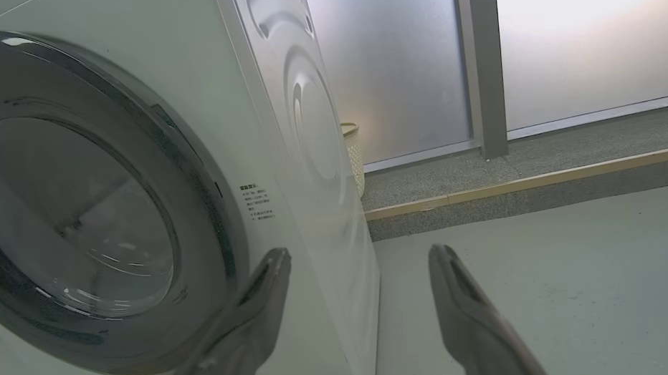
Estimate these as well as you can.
Could you work out the distance between the spot at (172, 182) and the grey post at pixel (479, 51), in mm? No need to be exact.
1050
Please report the distance between the lens and the grey post at pixel (479, 51). Measure in mm. No need to be exact.
1117
distance from camera to the spot at (482, 193), in mm? No need to be exact.
1104
Which of these two is further from the camera: the spot at (372, 8), the spot at (172, 182)?
spot at (372, 8)
which one closer to camera, the spot at (3, 135) or the spot at (645, 5)?
spot at (3, 135)
